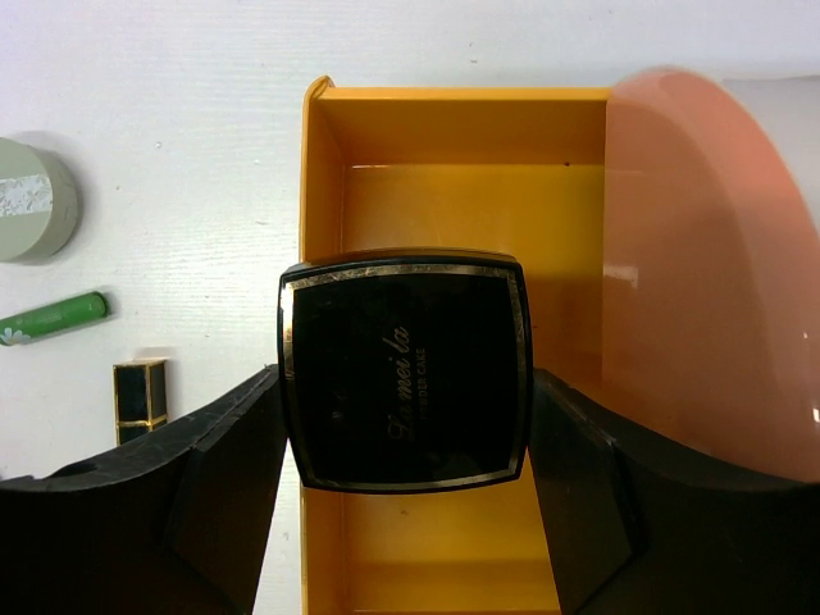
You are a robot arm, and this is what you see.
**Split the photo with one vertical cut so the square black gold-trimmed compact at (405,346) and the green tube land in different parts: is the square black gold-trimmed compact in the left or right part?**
Right

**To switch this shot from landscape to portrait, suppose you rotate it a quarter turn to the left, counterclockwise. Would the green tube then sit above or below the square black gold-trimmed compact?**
Below

